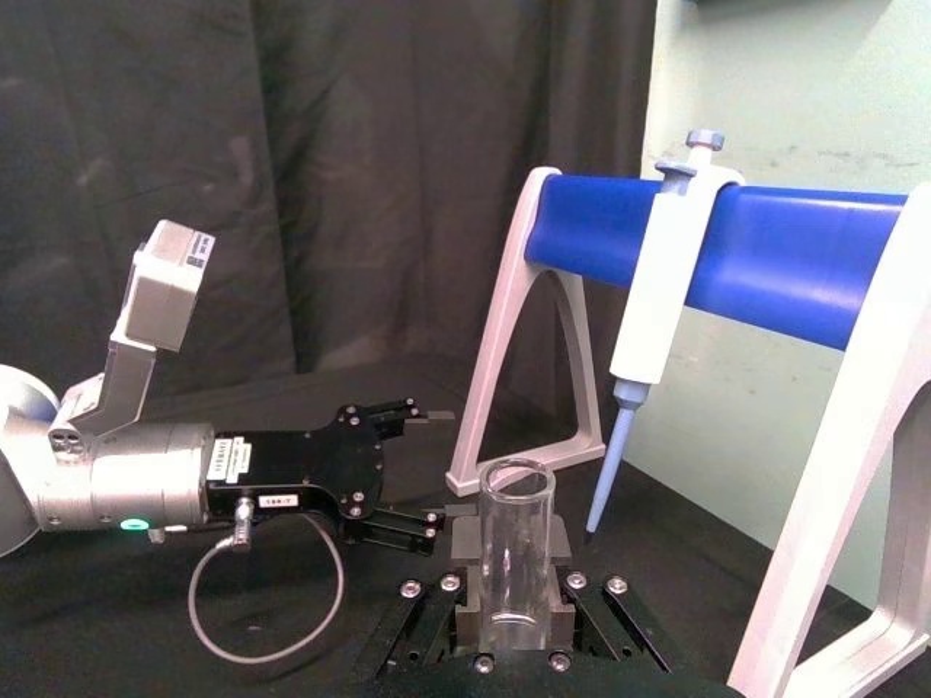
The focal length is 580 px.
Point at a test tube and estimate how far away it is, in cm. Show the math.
Position in the image: (515, 500)
Opposite edges: (481, 553), (548, 556)
Span in the image = √((548 - 481)² + (556 - 553)²) = 67 px
Physical span ≈ 1.6 cm
Distance from the camera = focal length · physical span / span in the image = 580 · 1.6 / 67 = 13.9 cm
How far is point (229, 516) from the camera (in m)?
0.324
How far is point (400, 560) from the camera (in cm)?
42.6
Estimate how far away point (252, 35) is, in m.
0.615
